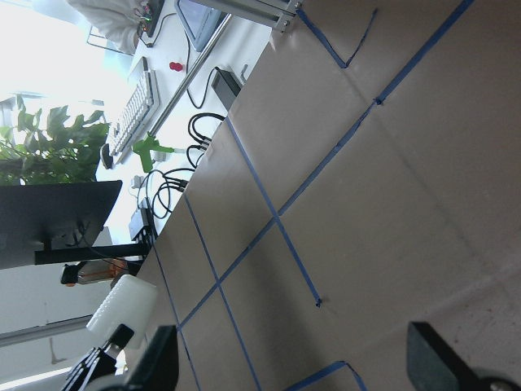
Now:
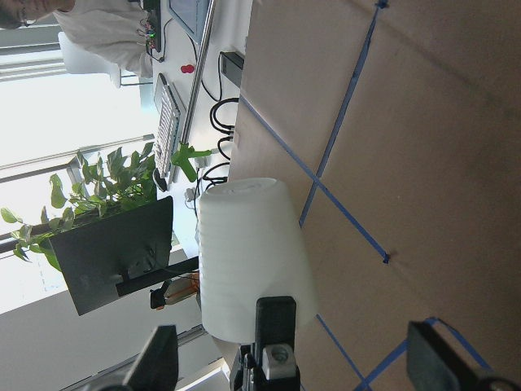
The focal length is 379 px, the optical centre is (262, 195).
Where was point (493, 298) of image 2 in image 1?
[396, 358]
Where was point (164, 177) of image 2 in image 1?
[113, 155]
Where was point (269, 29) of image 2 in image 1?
[274, 74]
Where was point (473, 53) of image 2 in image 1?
[436, 168]
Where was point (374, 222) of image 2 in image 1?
[316, 269]
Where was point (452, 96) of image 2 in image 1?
[410, 194]
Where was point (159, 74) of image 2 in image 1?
[142, 57]
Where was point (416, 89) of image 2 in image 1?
[385, 177]
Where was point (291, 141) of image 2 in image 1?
[263, 175]
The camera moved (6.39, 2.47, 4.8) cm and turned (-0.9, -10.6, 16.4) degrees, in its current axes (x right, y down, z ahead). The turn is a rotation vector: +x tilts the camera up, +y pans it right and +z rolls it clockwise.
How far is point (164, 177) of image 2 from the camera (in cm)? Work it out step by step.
In image 1: (113, 155)
Lens distortion: small
Without the rotation = (113, 155) rotated by (0.9, 10.6, -16.4) degrees = (183, 183)
Shift in x = 183 - 164 = 19 px
Pixels from centre = 183 - 262 = -79 px
Depth = (focal length * move right - pixels from centre * move ahead) / shift = (379 * 6.39 - (-79) * 4.8) / 19 = (2421.81 - (-379.2)) / 19 = 2801.01 / 19 = 147.4 cm
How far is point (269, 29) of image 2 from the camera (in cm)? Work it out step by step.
In image 1: (274, 74)
Lens distortion: small
Without the rotation = (274, 74) rotated by (0.9, 10.6, -16.4) degrees = (308, 57)
Shift in x = 308 - 269 = 39 px
Pixels from centre = 308 - 262 = 46 px
Depth = (focal length * move right - pixels from centre * move ahead) / shift = (379 * 6.39 - 46 * 4.8) / 39 = (2421.81 - 220.8) / 39 = 2201.01 / 39 = 56.4 cm
